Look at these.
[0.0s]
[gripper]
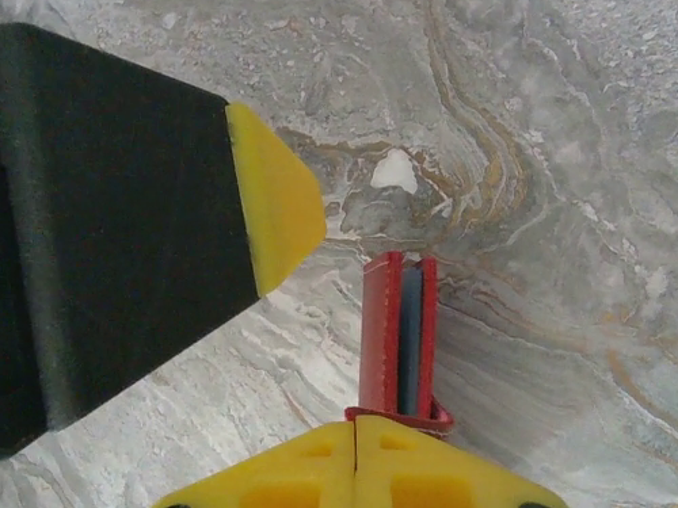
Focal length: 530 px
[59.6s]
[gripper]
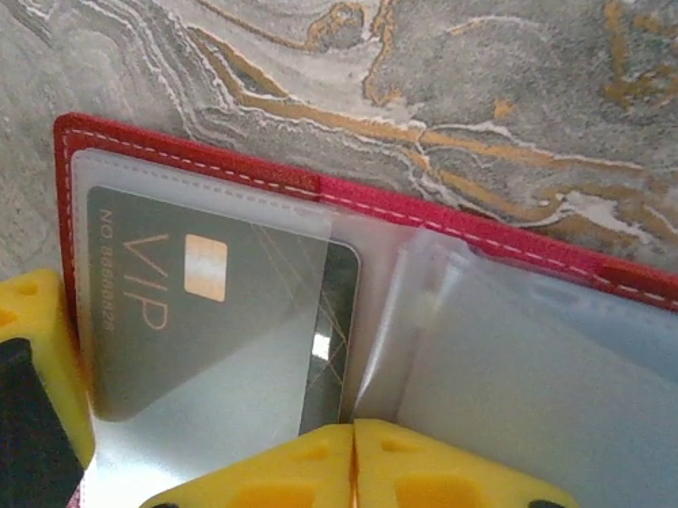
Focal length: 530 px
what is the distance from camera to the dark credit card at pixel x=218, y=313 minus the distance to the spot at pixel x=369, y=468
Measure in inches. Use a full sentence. The dark credit card at pixel x=218, y=313 is more remote from the camera than the spot at pixel x=369, y=468 by 1.1in.
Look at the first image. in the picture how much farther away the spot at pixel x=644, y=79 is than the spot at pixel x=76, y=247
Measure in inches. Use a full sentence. Behind the spot at pixel x=76, y=247, at a greater camera distance, sits the spot at pixel x=644, y=79, by 3.9in.
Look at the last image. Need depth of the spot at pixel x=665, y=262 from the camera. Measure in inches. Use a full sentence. The spot at pixel x=665, y=262 sits 2.7in from the camera.
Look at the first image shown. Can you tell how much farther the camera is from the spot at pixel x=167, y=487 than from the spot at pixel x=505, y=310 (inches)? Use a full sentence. Along the optical axis, the spot at pixel x=167, y=487 is offset behind the spot at pixel x=505, y=310 by 3.2in.
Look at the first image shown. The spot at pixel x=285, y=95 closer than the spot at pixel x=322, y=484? nope
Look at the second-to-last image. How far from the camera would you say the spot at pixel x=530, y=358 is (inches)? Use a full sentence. The photo places the spot at pixel x=530, y=358 at a depth of 7.3in.
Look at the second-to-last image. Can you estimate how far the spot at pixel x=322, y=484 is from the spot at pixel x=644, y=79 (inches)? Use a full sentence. From the spot at pixel x=644, y=79 to the spot at pixel x=322, y=484 it is 6.9in.
